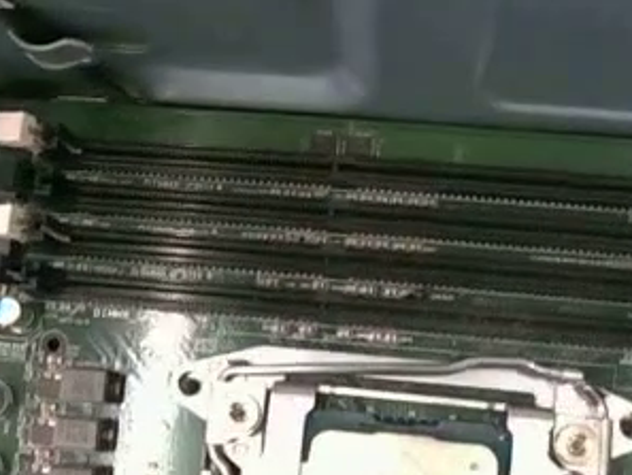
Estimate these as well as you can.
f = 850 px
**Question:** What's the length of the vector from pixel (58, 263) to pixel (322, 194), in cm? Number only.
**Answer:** 6.0

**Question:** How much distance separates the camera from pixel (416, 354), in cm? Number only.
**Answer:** 17.8

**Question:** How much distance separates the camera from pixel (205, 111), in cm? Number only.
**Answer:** 19.5

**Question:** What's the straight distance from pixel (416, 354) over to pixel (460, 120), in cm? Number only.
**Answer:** 5.3

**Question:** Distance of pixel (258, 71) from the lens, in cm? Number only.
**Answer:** 18.4

